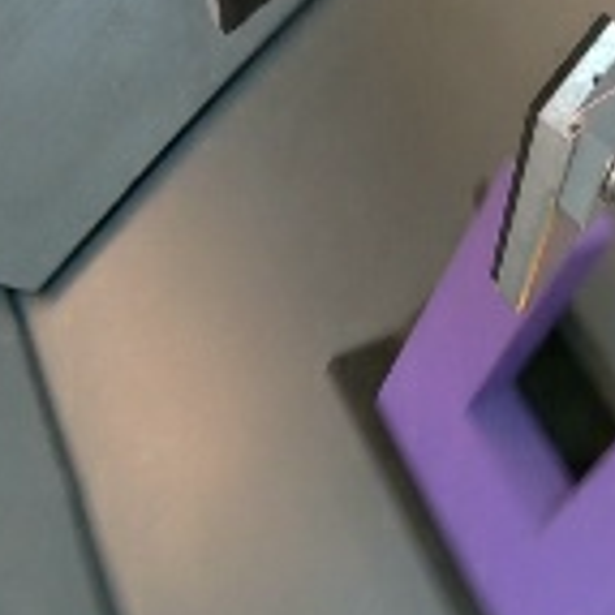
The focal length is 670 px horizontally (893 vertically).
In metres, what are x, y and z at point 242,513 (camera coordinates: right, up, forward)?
(-0.030, -0.073, 0.325)

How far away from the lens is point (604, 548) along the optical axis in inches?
8.07

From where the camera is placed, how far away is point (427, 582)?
0.943ft

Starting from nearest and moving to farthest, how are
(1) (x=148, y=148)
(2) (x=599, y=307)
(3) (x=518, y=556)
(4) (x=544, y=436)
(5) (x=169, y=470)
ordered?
(3) (x=518, y=556), (4) (x=544, y=436), (2) (x=599, y=307), (5) (x=169, y=470), (1) (x=148, y=148)

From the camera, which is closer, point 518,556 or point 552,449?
point 518,556

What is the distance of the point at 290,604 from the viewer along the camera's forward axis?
30.8 cm

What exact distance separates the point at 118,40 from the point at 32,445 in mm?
168

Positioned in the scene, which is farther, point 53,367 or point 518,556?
point 53,367

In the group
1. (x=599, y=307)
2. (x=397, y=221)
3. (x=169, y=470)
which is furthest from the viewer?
(x=169, y=470)

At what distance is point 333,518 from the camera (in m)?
0.31

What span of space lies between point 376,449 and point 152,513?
13.3cm

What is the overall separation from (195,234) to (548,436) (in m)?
0.20

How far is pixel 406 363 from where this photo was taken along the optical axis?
0.859 feet

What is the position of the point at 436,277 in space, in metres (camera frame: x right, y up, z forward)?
(0.060, 0.011, 0.311)

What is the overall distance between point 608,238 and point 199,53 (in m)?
0.23

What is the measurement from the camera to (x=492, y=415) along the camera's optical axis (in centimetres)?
24.6

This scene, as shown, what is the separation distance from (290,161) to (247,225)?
0.03m

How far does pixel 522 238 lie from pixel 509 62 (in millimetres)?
200

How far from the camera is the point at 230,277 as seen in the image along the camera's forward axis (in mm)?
353

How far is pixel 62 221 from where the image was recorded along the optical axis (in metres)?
0.38

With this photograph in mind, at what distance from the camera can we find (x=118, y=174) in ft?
1.24

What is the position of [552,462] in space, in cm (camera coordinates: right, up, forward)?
(9.1, -4.3, 24.7)
